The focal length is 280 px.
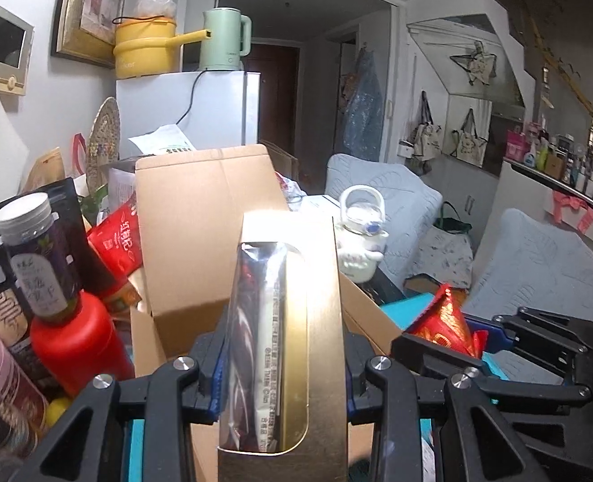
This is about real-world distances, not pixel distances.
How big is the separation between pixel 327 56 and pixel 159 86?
2.777 m

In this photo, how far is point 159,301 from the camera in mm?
307

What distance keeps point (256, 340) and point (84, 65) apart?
3.115 ft

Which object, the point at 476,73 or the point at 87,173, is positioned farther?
the point at 476,73

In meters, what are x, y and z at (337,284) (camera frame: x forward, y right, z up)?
(0.089, 0.013, -0.014)

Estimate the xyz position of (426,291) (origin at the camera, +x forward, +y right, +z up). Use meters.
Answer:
(1.483, 0.767, -0.297)

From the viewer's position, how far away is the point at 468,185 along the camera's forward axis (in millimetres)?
1887

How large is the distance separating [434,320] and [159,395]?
5.05 inches

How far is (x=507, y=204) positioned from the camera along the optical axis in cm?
130.4

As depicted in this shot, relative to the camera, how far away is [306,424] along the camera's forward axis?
0.207 feet

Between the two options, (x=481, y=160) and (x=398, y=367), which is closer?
(x=398, y=367)

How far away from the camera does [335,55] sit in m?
2.637

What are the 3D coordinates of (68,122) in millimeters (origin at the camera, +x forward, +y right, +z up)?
(504, -613, 325)

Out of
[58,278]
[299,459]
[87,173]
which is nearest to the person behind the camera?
[299,459]

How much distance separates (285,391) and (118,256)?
43.5cm

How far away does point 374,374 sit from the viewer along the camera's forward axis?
7.4 cm

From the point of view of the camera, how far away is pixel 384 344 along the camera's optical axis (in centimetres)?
29.1

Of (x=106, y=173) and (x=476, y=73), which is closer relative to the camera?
(x=106, y=173)

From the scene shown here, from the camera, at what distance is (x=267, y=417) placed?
0.209 ft

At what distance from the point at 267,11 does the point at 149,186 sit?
2681 millimetres

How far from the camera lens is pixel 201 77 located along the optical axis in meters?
0.762

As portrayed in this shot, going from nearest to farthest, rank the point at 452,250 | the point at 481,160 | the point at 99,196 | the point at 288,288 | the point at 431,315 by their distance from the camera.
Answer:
1. the point at 288,288
2. the point at 431,315
3. the point at 99,196
4. the point at 452,250
5. the point at 481,160
